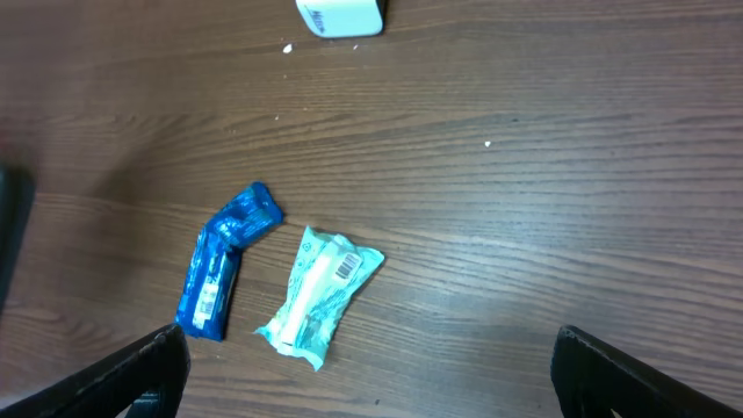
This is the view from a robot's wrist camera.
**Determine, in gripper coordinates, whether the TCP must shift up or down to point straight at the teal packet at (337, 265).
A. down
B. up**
A

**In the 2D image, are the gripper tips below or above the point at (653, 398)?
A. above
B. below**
A

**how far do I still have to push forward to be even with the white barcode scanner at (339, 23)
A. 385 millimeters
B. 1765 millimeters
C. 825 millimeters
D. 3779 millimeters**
A

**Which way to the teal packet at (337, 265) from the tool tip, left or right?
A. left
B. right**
A

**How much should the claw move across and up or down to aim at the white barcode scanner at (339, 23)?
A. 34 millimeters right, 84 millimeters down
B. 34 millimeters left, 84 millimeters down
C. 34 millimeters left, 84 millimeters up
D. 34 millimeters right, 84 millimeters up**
C

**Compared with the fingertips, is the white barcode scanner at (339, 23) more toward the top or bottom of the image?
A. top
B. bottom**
A

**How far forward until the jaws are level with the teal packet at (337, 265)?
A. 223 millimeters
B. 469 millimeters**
A

